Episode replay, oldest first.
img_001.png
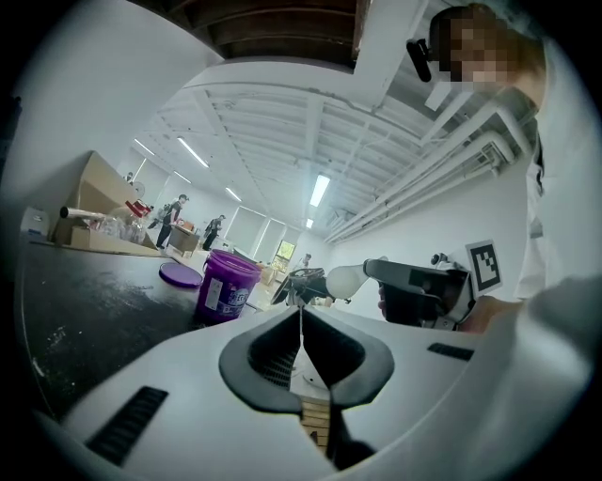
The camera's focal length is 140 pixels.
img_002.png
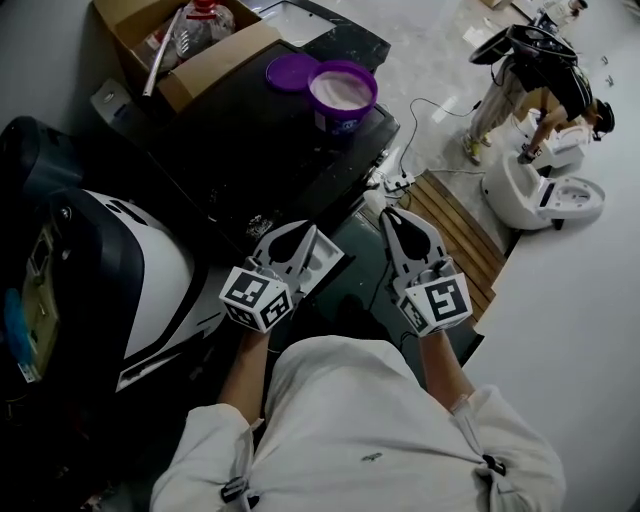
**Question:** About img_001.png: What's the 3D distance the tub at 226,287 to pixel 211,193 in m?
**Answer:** about 4.96m

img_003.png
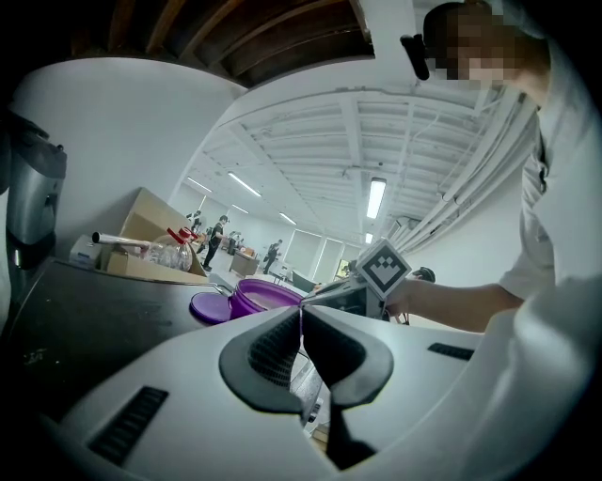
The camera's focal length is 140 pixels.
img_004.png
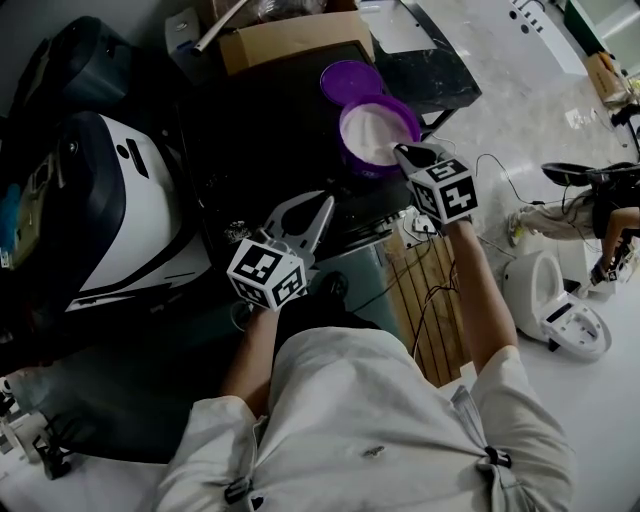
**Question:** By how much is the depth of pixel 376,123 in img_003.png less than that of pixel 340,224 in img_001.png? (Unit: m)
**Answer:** 2.45m

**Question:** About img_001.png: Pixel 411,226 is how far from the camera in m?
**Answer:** about 1.69m

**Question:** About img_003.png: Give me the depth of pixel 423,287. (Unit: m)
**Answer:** about 0.18m

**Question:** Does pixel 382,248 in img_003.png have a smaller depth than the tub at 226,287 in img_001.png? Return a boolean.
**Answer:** true

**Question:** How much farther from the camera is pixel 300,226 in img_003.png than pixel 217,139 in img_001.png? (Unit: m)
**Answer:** 2.04m

